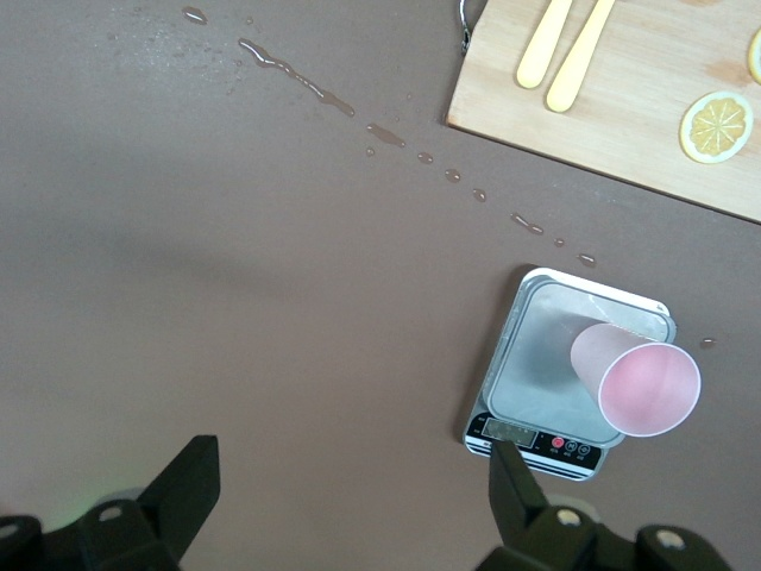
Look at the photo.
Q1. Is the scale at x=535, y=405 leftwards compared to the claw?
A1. No.

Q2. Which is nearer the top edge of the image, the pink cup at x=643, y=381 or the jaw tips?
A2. The pink cup at x=643, y=381.

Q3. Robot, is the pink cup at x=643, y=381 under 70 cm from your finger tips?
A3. Yes.

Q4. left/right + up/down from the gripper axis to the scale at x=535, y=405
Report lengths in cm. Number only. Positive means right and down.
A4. 15.6, 7.2

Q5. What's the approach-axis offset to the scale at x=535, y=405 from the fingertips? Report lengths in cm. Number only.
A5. 27.4

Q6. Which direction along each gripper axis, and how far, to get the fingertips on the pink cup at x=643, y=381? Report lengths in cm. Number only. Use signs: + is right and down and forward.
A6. 22.5, 3.2, 21.4

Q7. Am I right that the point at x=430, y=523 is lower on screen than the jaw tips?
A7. Yes.

